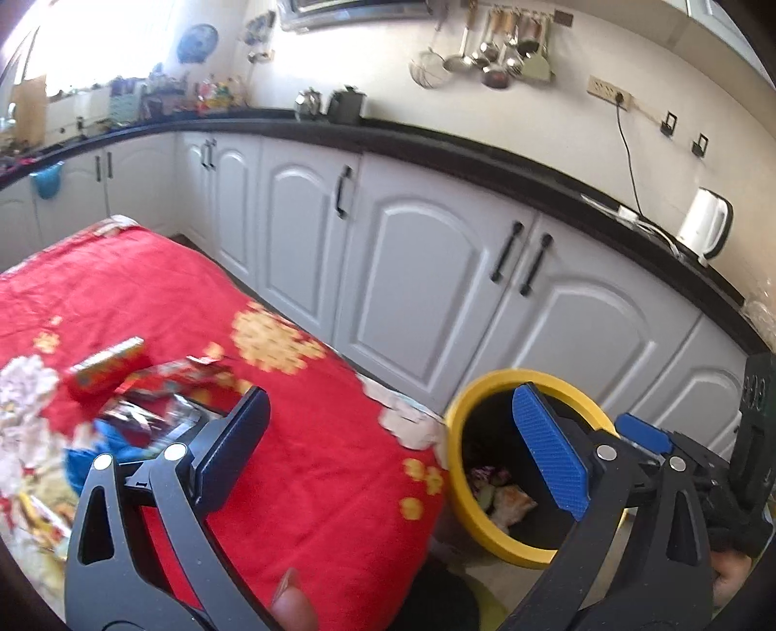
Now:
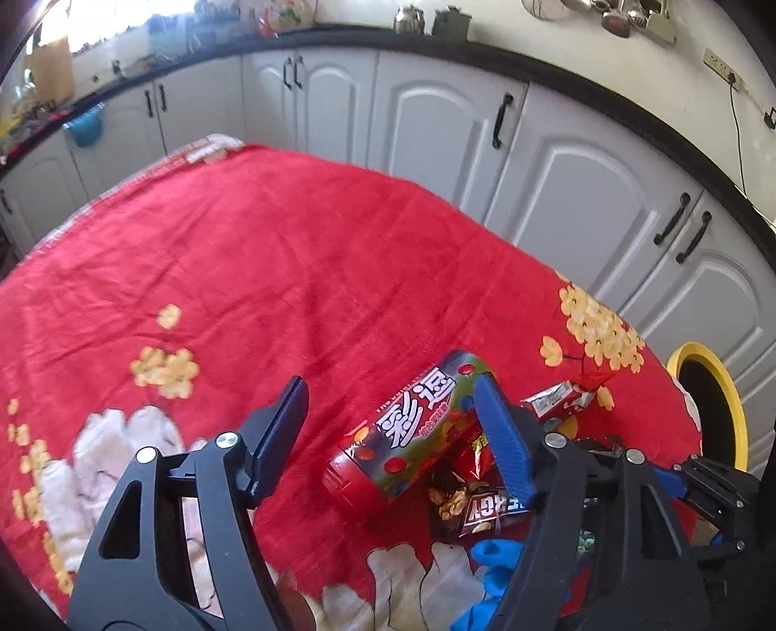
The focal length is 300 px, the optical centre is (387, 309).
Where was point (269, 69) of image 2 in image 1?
[193, 148]
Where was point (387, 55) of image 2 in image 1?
[268, 141]
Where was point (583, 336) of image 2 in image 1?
[241, 343]
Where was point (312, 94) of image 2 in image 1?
[221, 174]
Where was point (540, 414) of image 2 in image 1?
[162, 374]
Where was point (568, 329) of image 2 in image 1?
[231, 338]
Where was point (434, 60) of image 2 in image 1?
[297, 143]
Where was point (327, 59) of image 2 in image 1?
[231, 144]
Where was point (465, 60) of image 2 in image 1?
[317, 141]
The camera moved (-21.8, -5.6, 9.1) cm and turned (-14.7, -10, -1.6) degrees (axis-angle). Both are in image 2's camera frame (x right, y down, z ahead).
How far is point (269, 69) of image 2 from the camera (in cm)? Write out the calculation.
Match in image 1: (193, 148)
Lens distortion: too large to triangulate
Depth by eye ~ 81.5 cm
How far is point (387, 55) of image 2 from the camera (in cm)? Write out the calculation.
Match in image 1: (268, 141)
Lens distortion: too large to triangulate
Depth by eye ~ 54.4 cm
